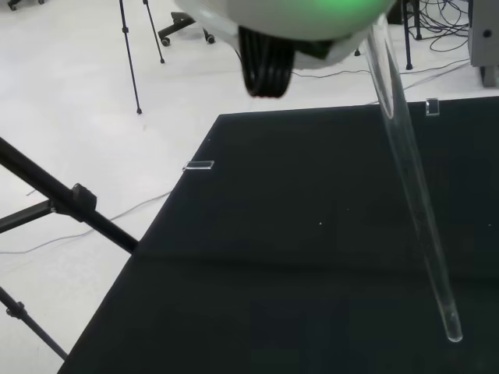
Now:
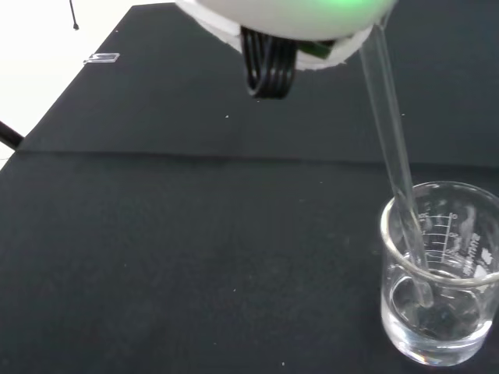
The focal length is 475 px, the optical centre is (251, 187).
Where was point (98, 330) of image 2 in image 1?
out of view
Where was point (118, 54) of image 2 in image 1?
[213, 162]
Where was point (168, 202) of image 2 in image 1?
[276, 311]
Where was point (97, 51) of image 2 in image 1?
[194, 159]
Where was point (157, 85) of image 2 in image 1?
[251, 192]
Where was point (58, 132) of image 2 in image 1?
[168, 237]
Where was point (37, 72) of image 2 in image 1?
[104, 152]
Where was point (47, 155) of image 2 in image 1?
[160, 259]
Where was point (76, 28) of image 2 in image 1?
[140, 112]
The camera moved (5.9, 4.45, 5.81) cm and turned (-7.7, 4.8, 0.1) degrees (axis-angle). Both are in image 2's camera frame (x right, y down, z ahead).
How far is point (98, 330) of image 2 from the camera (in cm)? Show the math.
Match in image 1: out of view, so can't triangulate
Depth by eye ~ 35.0 cm
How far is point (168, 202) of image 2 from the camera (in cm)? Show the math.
Match in image 1: (276, 311)
Lens distortion: small
Corrected for the turn = (276, 311) rotated by (7.7, -4.8, -0.1) degrees = (236, 245)
Parallax in x = 236 - 168 = 68 px
Pixels from centre = 236 - 251 = -15 px
Depth = (focal length * move right - pixels from centre * move ahead) / parallax = (475 * 5.9 - (-15) * 5.81) / 68 = (2802.5 - (-87.15)) / 68 = 2889.65 / 68 = 42.5 cm
